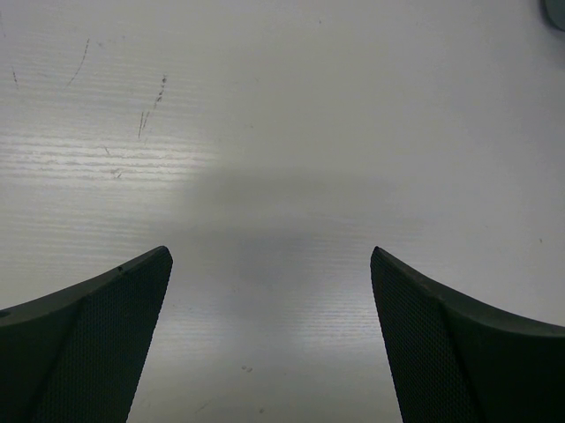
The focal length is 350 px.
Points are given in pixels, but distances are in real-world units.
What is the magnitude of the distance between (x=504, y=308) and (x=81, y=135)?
1.300 feet

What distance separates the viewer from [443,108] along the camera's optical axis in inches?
11.81

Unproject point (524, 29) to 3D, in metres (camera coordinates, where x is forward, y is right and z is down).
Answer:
(0.313, 0.221, -0.169)

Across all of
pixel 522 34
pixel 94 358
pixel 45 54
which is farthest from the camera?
pixel 522 34

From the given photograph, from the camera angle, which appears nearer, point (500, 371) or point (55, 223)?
point (500, 371)

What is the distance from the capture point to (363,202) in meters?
0.29

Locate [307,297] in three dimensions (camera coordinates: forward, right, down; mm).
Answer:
(286, 21, 68)

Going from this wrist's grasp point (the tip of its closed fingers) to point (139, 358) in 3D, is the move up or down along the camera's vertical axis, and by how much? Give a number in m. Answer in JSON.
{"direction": "down", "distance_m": 0.032}

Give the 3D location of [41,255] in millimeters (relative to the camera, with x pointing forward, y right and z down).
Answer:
(237, -166, 28)

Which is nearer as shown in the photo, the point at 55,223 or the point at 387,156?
the point at 55,223

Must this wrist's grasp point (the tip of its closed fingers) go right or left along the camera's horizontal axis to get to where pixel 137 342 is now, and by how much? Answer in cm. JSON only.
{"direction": "left", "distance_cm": 4.2}

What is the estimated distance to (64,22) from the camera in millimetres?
228

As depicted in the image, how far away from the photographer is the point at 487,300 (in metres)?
0.33

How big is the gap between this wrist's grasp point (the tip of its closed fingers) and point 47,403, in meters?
0.09

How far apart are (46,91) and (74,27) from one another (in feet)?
0.15

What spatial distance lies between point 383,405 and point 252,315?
0.15 m

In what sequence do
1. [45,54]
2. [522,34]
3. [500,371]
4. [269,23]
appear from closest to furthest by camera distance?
[500,371], [45,54], [269,23], [522,34]

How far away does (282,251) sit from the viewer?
0.909 ft

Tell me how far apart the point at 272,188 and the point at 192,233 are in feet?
0.23

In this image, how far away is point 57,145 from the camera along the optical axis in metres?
0.23

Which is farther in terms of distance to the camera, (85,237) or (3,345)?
(85,237)

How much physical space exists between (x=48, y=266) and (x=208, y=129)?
14.8cm

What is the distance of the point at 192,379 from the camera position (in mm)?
270

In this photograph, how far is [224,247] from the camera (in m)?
0.27

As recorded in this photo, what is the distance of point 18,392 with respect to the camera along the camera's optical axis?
0.216 ft

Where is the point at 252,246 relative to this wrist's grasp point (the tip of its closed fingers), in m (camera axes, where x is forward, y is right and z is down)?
(0.121, -0.018, 0.008)

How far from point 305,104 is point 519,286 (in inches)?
10.80
